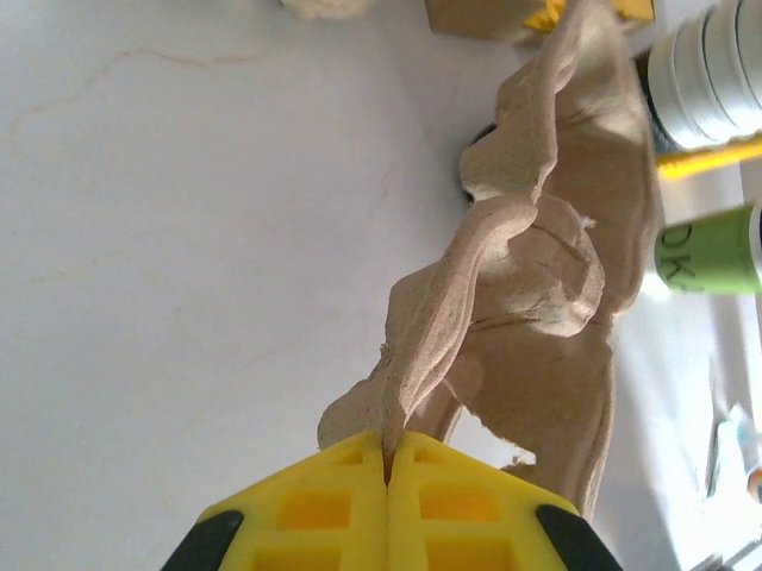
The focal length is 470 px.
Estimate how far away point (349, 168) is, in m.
0.290
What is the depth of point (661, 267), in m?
0.447
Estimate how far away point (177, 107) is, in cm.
23.9
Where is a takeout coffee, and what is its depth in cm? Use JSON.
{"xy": [703, 248], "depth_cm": 41.0}
